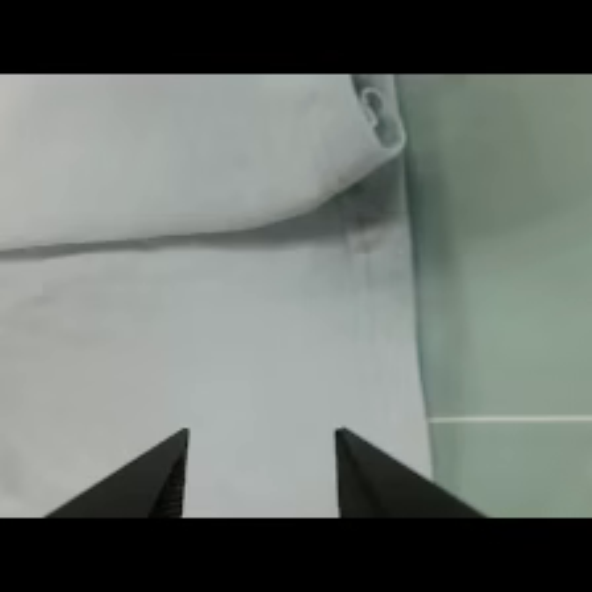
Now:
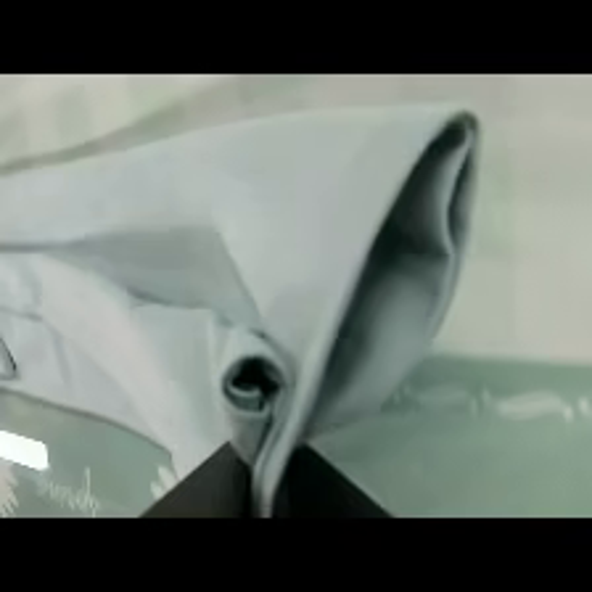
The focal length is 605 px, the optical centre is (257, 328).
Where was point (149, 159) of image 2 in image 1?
out of view
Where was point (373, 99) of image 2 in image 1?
out of view
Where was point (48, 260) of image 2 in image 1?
out of view
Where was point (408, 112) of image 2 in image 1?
out of view
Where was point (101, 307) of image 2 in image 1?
out of view
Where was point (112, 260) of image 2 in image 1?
out of view
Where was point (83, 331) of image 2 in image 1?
out of view
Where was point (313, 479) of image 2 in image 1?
on the gripper
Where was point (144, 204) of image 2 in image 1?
out of view
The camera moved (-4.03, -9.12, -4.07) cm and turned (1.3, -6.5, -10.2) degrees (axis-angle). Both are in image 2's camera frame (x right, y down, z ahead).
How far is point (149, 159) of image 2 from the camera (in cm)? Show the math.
Match in image 1: out of view, so can't triangulate
Estimated depth ≈ 33.6 cm
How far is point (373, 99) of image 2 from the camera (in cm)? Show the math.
Match in image 1: out of view, so can't triangulate
Estimated depth ≈ 24.4 cm
